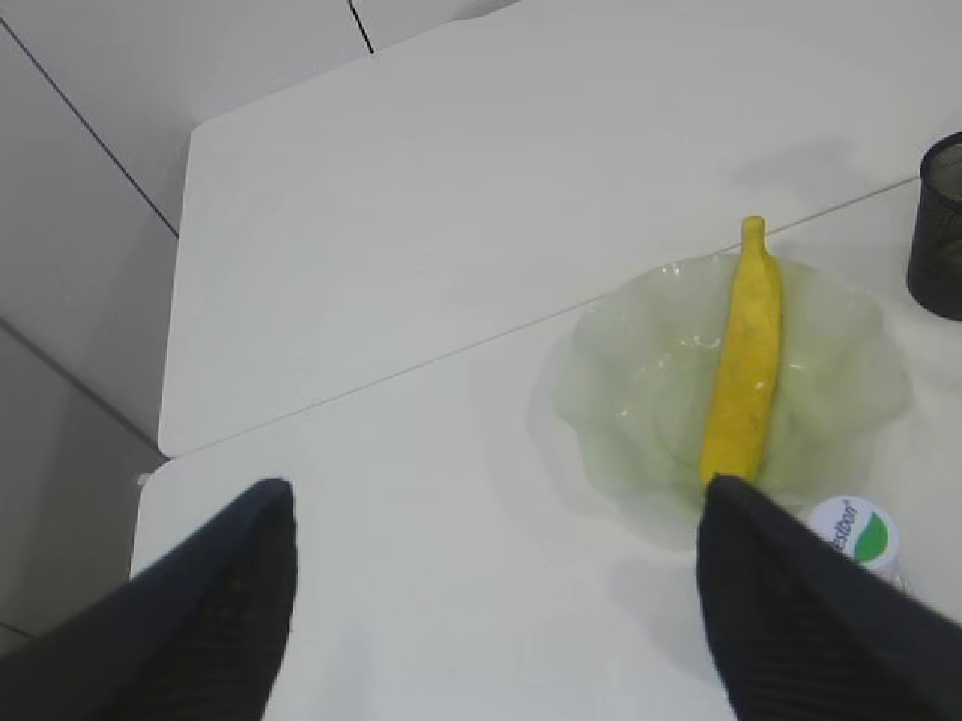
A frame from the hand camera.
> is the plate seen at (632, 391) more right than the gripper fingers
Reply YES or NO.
YES
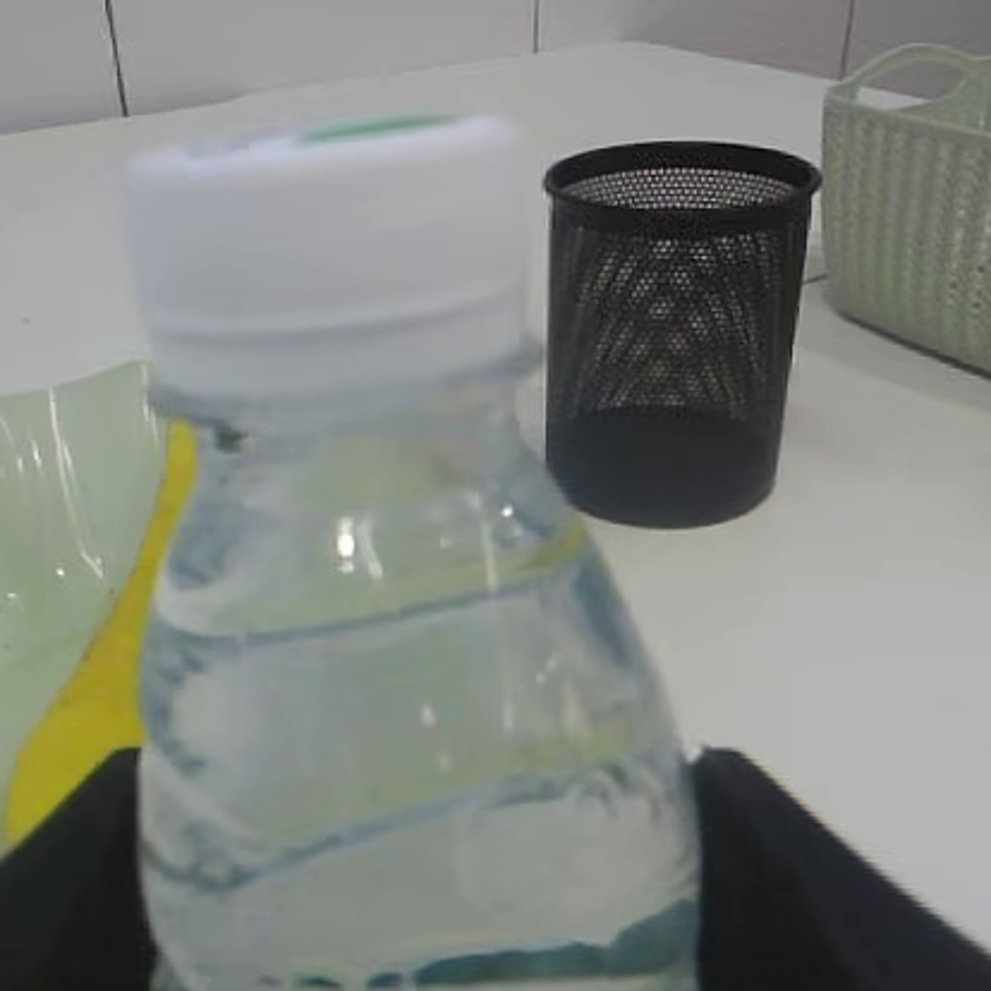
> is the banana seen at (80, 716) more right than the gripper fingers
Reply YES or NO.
NO
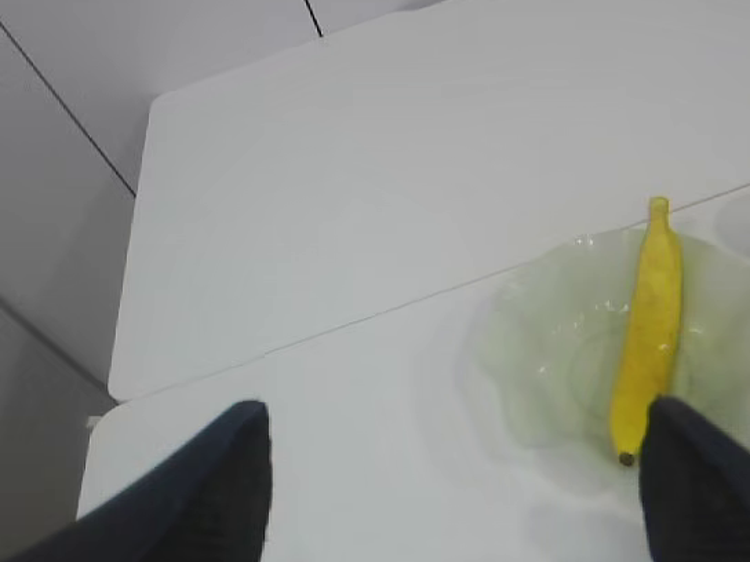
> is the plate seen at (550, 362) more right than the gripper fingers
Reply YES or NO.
YES
